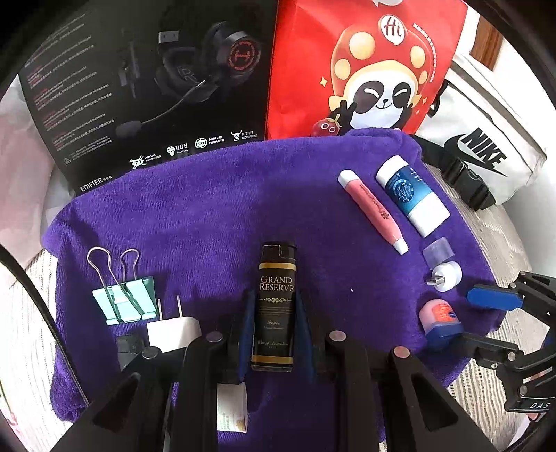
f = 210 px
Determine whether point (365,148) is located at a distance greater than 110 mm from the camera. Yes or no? Yes
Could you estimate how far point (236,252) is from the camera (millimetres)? Approximately 142 mm
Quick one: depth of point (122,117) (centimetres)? Approximately 11.5 cm
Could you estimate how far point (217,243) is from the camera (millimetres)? Approximately 143 mm
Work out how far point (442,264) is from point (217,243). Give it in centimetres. Approximately 17.9 cm
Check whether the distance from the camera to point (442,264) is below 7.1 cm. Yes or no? No
